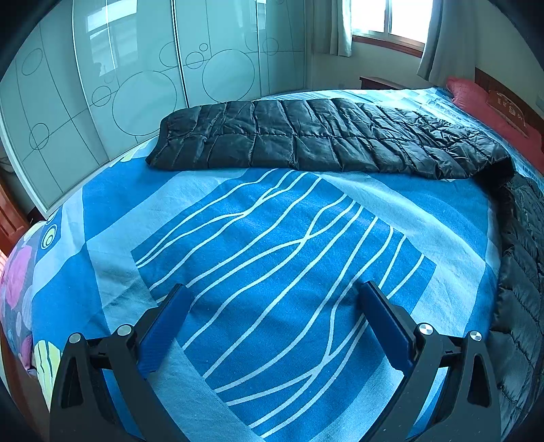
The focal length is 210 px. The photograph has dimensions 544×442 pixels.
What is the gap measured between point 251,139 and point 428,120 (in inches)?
10.88

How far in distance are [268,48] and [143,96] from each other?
3.751 feet

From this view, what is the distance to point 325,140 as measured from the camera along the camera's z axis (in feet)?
0.626

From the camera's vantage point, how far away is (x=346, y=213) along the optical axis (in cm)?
14.2

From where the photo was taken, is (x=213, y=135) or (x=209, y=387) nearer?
(x=209, y=387)

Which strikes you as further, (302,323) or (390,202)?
(390,202)

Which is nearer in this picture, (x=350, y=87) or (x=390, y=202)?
(x=390, y=202)

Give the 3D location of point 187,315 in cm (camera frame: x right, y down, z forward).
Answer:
(-4.8, 4.9, 10.2)

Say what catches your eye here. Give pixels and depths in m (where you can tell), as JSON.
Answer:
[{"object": "red pillow", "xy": [476, 99]}, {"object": "blue bedspread", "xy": [272, 245], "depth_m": 0.128}, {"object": "black quilted coat", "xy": [323, 139], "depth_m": 0.192}, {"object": "pale wardrobe doors", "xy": [135, 88], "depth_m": 0.958}]

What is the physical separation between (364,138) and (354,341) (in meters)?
0.194

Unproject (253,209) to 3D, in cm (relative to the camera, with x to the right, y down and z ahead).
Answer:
(-1.5, -1.3, 14.9)

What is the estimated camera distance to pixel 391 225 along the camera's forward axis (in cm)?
13.2

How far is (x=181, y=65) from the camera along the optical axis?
3.452 feet

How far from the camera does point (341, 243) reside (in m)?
0.127

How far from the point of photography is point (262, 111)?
229 millimetres

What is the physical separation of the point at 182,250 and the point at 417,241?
159 millimetres

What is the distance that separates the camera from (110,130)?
3.339 ft

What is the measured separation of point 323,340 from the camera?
0.091m
